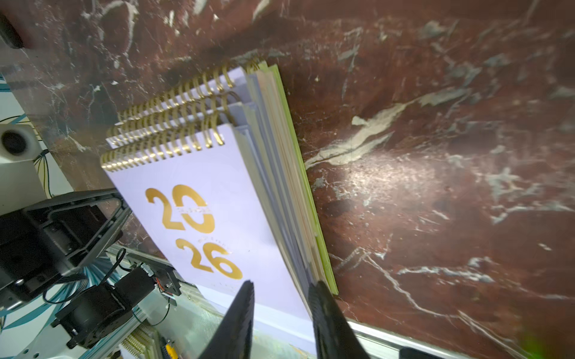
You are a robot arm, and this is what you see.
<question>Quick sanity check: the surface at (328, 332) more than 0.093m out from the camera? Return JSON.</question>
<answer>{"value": false}</answer>
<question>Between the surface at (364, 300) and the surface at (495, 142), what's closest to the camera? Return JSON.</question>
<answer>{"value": "surface at (495, 142)"}</answer>
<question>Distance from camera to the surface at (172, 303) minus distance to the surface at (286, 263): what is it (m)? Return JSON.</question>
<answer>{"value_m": 0.376}</answer>
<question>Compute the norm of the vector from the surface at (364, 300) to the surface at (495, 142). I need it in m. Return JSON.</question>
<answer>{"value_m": 0.164}</answer>
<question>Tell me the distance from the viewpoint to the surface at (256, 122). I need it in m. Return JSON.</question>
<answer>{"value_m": 0.105}</answer>
